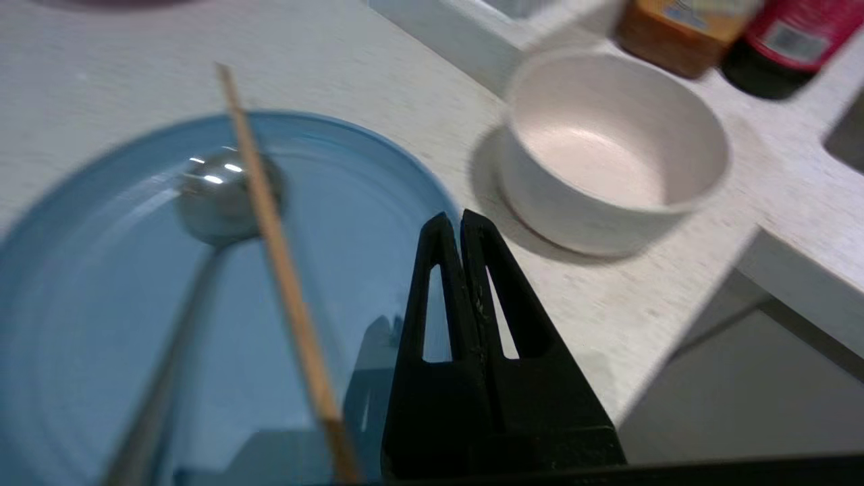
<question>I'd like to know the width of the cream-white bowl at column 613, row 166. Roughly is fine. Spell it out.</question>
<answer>Ten centimetres</answer>
